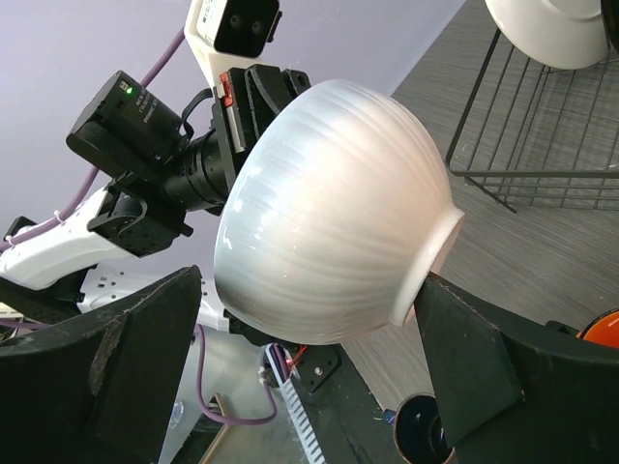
Estimate the true distance between the surface at [14, 150] and the bowl at [329, 213]. In centimeters, please. A rough figure will do.
Answer:
71 centimetres
Q: distance between the surface at [585, 90] and the surface at [296, 298]? In centimeters, please. A rough figure will do.
Answer:
51 centimetres
Range to the bowl at [329, 213]? In centimeters, please. A rough figure will do.
Answer:
12 centimetres
How far does the camera sit from the surface at [571, 287]? In centimeters, please. A rough figure will do.
Answer:
37 centimetres
What's the range from the camera to the surface at [366, 58]? In centimeters, please. A rough figure will do.
Answer:
75 centimetres
